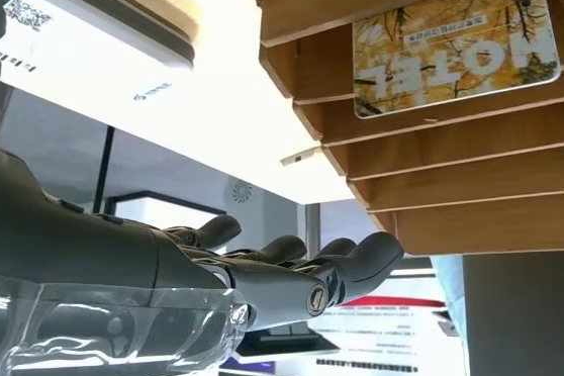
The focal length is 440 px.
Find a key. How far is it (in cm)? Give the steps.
Location: (456, 42)
Opposite edges: (353, 67), (550, 22)
Apparent size = sqrt((550 - 353)**2 + (67 - 22)**2) = 202 px
Real size ~ 5.4 cm
Distance = focal length * real size / apparent size = 440 * 5.4 / 202 = 11.8 cm
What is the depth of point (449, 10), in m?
0.127
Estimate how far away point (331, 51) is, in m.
0.177
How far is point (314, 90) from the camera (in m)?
0.173
